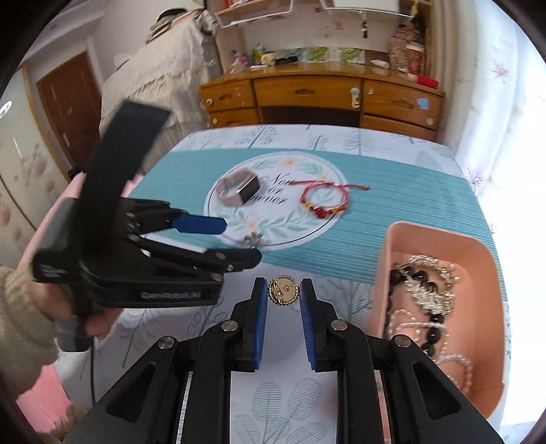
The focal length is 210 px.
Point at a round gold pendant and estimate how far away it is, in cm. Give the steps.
Position in the image: (283, 289)
Edges: (284, 275), (284, 304)
Size in the image = 304 − 275 = 29 px
Actual size ≈ 1.8 cm
Distance = focal length × actual size / size in the image = 210 × 1.8 / 29 = 13.0 cm
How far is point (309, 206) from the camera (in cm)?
24.7
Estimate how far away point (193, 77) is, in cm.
91.7
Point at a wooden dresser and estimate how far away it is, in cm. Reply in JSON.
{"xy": [296, 93], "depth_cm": 77.4}
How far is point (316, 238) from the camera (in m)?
0.230
